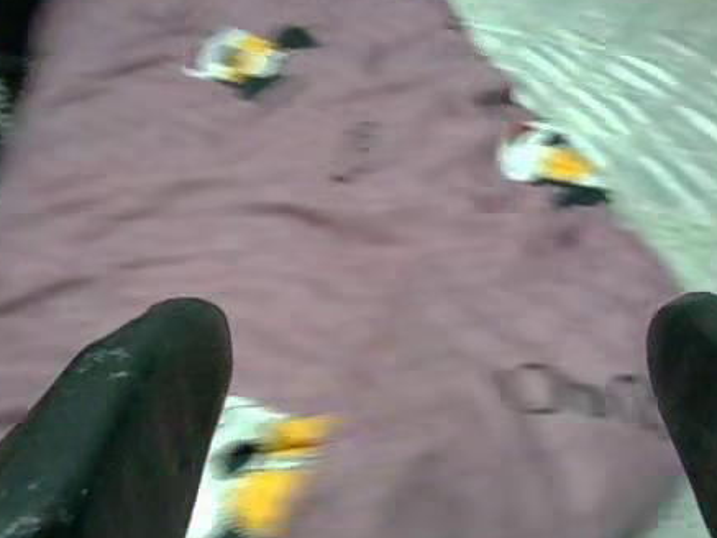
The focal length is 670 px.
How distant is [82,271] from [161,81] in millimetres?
293

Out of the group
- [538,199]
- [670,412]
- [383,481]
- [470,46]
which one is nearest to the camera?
[670,412]

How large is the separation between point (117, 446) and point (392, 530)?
15.7 centimetres

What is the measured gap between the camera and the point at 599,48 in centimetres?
70.1

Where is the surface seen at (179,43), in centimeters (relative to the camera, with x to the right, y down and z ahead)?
(-18.6, -23.6, 71.4)

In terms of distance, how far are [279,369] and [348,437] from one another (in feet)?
0.400

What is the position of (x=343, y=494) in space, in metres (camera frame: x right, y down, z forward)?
(-0.005, 0.071, 0.206)

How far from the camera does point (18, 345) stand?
14.90 inches

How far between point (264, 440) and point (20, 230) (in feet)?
0.928

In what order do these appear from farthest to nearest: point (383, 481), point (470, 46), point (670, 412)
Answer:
1. point (470, 46)
2. point (383, 481)
3. point (670, 412)

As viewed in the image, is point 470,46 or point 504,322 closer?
point 504,322

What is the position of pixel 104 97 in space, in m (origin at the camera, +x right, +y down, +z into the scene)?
(-0.235, -0.159, 0.636)

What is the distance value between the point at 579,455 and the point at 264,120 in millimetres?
417

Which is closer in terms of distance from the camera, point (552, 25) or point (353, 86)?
point (353, 86)

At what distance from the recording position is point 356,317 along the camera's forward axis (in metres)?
0.370

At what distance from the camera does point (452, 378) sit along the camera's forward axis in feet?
0.845

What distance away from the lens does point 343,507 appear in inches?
8.00

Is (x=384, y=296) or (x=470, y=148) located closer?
(x=384, y=296)

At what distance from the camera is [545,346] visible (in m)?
0.291

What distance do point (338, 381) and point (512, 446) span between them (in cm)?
11.4

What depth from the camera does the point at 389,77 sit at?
0.614 metres

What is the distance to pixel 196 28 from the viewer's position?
2.416ft

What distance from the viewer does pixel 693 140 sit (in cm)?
54.6
